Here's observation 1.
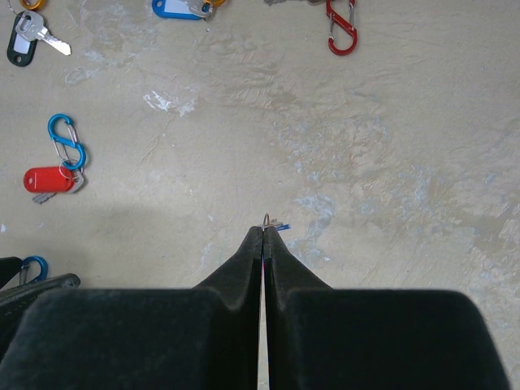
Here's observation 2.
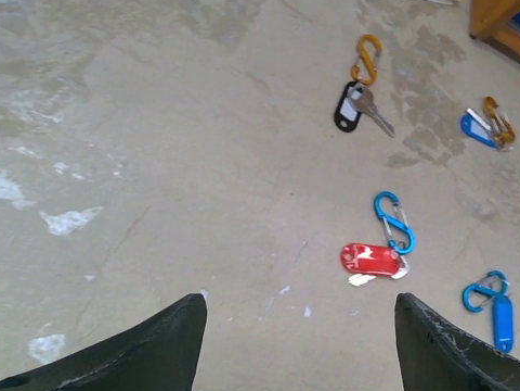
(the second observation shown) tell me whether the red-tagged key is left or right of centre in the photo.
right
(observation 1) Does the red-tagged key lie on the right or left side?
left
